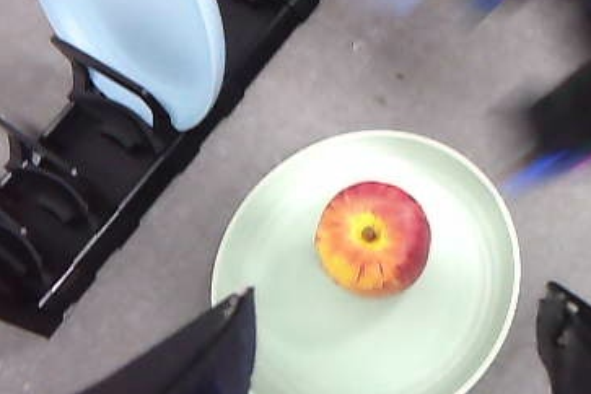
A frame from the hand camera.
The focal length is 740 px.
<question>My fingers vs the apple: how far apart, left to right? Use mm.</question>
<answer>My estimate is 15 millimetres to the left.</answer>
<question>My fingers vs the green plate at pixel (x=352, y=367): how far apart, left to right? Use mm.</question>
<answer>My estimate is 29 millimetres to the left.</answer>
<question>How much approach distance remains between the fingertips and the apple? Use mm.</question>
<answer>Something like 291 millimetres.</answer>
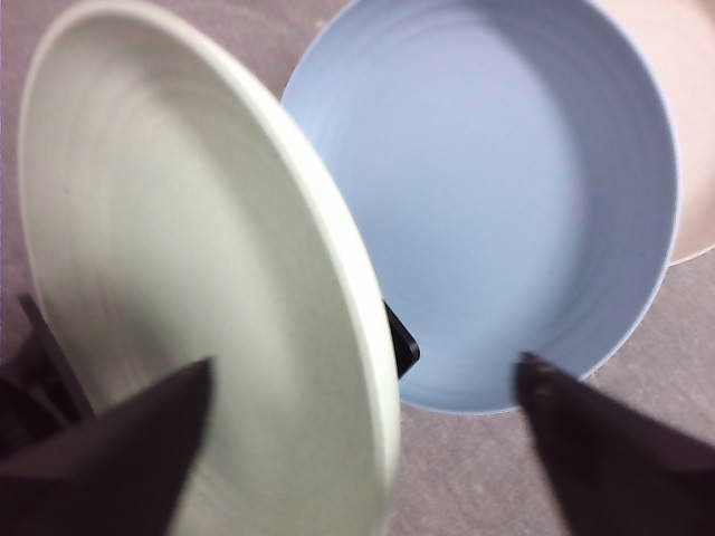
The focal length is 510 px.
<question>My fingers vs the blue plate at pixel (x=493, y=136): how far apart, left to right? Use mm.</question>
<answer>My estimate is 58 millimetres to the right.</answer>
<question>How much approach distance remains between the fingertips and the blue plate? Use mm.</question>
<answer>Something like 125 millimetres.</answer>
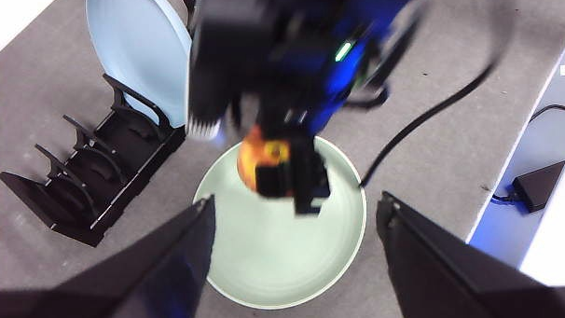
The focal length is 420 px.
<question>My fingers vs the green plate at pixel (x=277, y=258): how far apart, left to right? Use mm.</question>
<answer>My estimate is 22 millimetres to the left.</answer>
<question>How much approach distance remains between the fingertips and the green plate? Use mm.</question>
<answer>Something like 268 millimetres.</answer>
